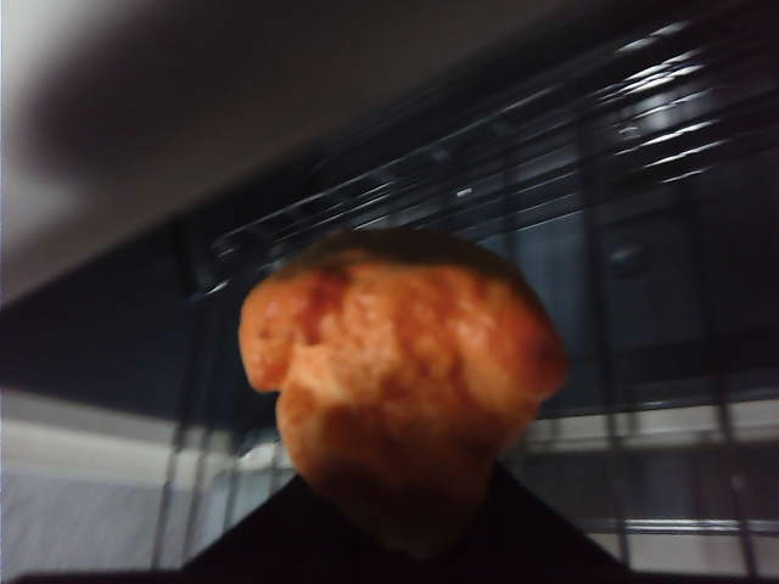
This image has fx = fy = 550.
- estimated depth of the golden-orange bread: 3 in
